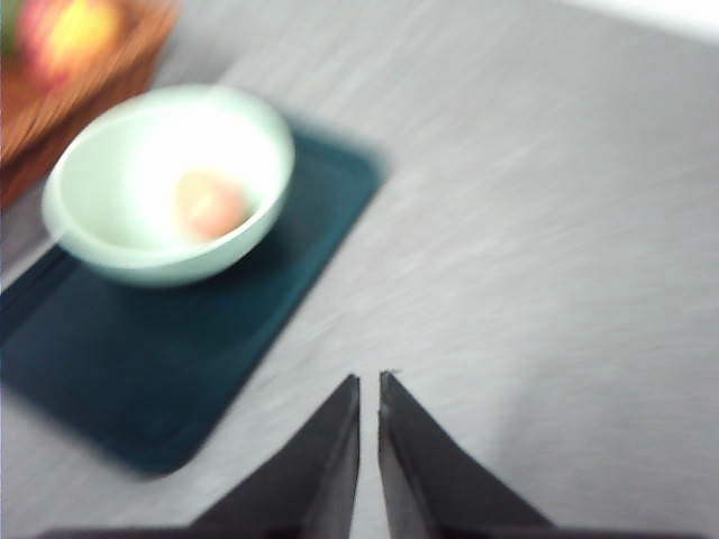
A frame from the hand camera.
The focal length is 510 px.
depth from camera for the surface at (x=574, y=506)
Report lengths in inches. Just the number.
Answer: 10.4
What's the extra depth of the surface at (x=537, y=202) beyond the pale orange-tan egg at (x=209, y=204) (inches)? Just the number.
Answer: 3.0
Roughly how much farther back than the surface at (x=460, y=437) is the surface at (x=135, y=53) (inches)? Just the number.
Answer: 3.5
